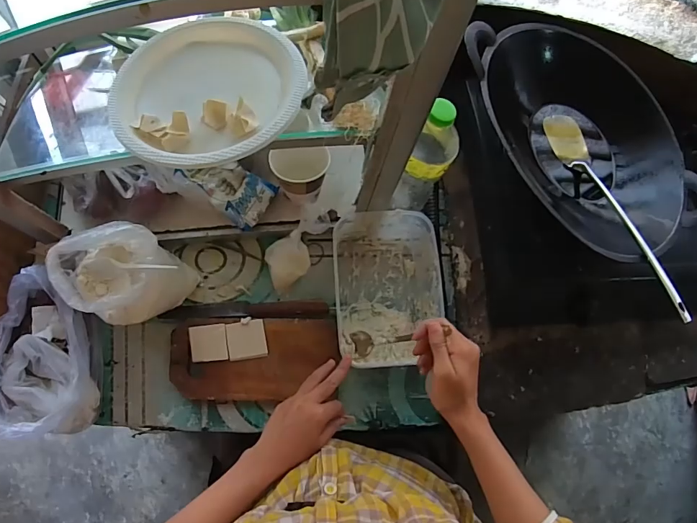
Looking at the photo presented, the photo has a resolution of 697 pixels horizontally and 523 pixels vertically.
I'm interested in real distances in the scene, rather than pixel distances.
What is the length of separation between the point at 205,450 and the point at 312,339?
849mm

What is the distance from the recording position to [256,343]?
1.901ft

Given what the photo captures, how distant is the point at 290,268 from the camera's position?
60.3cm

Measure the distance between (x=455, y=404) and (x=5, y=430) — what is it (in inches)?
20.28

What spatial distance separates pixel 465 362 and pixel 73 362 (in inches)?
18.55

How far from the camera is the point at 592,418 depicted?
1.447m

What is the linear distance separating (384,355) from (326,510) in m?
0.294

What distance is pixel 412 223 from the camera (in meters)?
0.601

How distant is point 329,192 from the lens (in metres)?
0.623

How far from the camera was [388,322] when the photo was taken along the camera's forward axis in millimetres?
615

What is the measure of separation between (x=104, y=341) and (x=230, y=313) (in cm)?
19.4

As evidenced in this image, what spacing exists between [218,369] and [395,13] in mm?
506

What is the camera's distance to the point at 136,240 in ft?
1.621

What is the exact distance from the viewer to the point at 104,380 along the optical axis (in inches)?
21.35

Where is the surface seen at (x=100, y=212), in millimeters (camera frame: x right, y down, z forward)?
(-345, -75, 552)

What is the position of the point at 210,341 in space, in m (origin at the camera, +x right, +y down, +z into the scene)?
(-0.185, 0.107, 0.571)

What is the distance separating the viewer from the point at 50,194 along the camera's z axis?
2.015 feet

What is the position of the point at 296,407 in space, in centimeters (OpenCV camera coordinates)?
(-5.3, 15.7, 45.9)
